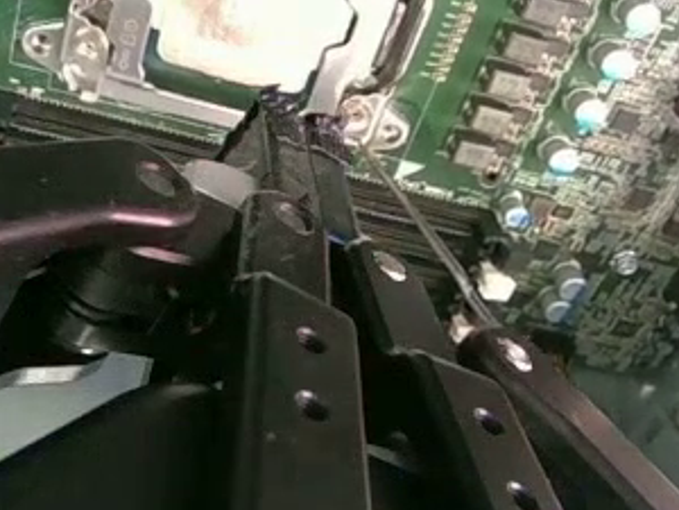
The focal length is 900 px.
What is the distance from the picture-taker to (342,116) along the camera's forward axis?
0.23m

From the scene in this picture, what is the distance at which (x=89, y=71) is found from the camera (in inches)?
8.58

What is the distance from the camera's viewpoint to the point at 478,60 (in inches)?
9.13

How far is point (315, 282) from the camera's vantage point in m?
0.11

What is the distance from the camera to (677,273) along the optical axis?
10.96 inches

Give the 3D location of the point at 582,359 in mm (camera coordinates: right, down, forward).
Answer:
(75, 32, 296)

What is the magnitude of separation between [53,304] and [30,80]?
0.14 metres

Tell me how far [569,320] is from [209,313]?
20.1 cm

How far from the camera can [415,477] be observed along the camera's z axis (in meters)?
0.09

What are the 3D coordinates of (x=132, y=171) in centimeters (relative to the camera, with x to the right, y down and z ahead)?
(-2.5, -1.0, 10.6)

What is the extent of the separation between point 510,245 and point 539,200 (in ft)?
0.06

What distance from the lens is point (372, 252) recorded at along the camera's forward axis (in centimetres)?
12.8

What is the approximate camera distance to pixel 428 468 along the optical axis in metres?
0.09

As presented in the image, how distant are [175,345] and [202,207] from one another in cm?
2.0

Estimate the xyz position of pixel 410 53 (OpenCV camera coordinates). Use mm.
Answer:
(17, -49, 221)

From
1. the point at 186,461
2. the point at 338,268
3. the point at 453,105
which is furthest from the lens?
the point at 453,105

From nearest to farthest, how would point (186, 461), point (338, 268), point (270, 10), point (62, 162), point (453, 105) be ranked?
1. point (186, 461)
2. point (62, 162)
3. point (338, 268)
4. point (270, 10)
5. point (453, 105)

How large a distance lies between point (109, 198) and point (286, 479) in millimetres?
42

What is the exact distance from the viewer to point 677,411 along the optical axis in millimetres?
262

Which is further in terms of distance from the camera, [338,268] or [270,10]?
[270,10]

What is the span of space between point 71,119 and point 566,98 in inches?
5.07

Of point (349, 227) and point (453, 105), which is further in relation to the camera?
point (453, 105)

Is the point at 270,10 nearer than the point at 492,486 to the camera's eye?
No
